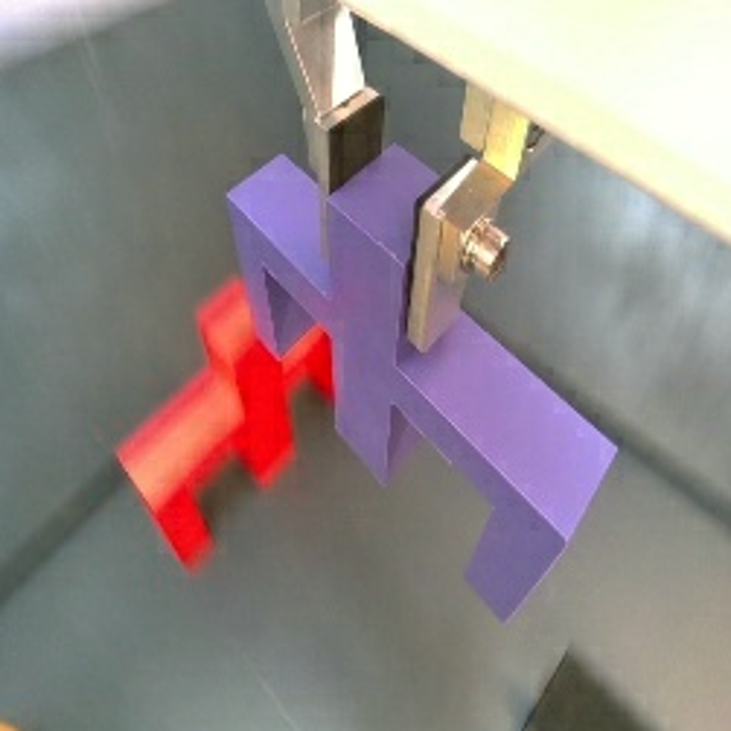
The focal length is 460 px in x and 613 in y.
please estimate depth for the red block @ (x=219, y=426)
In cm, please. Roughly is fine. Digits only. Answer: 26
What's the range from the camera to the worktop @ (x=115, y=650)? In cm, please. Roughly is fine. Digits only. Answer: 26
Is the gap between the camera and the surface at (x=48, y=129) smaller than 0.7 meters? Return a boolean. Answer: true
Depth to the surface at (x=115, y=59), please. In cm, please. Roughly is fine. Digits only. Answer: 31
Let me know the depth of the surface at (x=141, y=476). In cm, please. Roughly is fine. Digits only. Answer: 24
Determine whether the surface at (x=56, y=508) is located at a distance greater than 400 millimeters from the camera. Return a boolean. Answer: false
